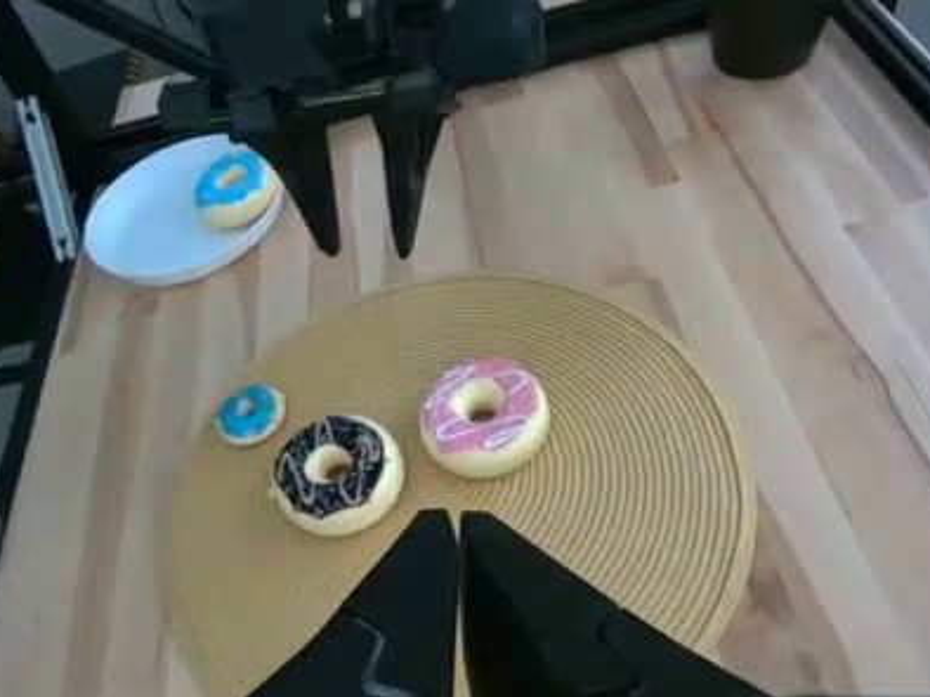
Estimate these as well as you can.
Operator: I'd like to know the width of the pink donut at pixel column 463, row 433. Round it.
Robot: 7 cm
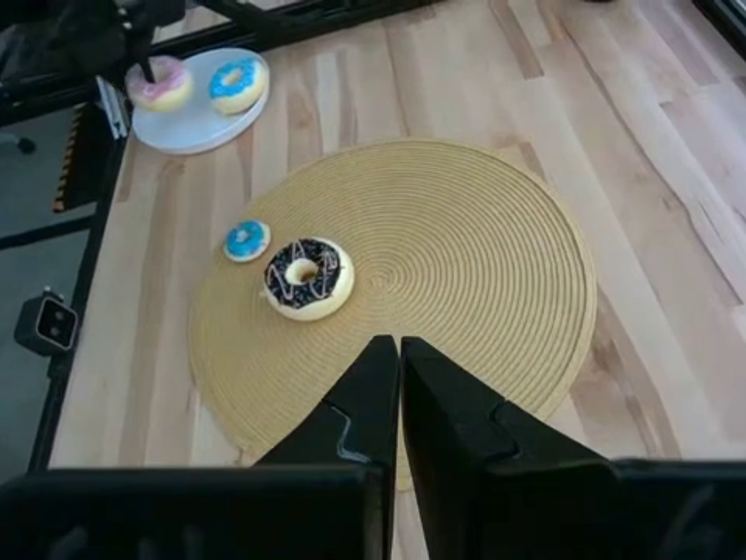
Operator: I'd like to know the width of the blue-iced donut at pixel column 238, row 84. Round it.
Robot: 8 cm
